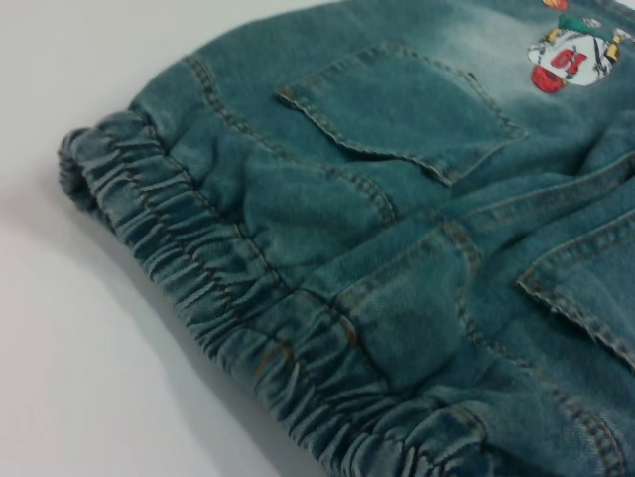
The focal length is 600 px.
- I want to know how far the surface at column 27, row 139 is from the surface at column 427, row 71. Give it in inches. Number only.
= 9
- Which is further off, the surface at column 125, row 356 or the surface at column 498, row 267?
= surface at column 498, row 267
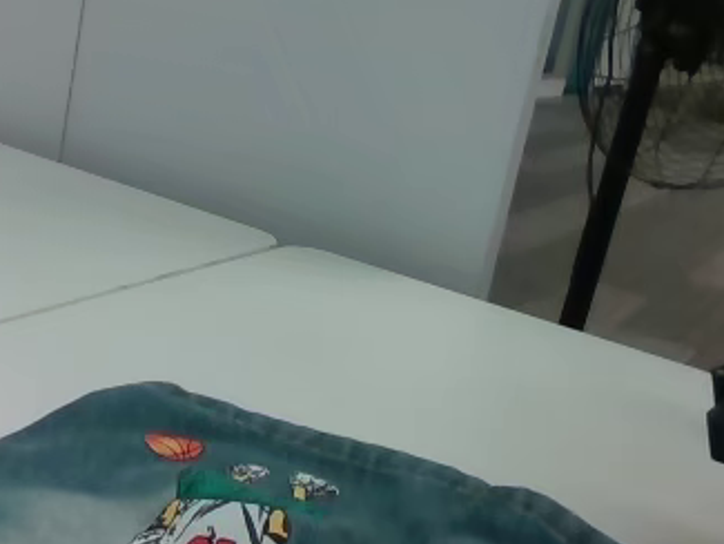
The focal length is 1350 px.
- I want to know how far the surface at column 448, row 99 is from the surface at column 232, row 3. Give it in inches. Number only.
= 8
- Which is further off, the surface at column 448, row 99 or the surface at column 718, row 259?
= surface at column 718, row 259
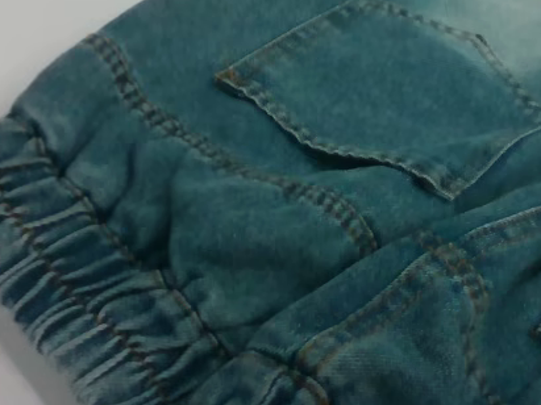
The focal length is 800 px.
- I want to know how far the surface at column 33, row 397 is from the surface at column 161, row 37. Give it in inches. Number only.
= 6
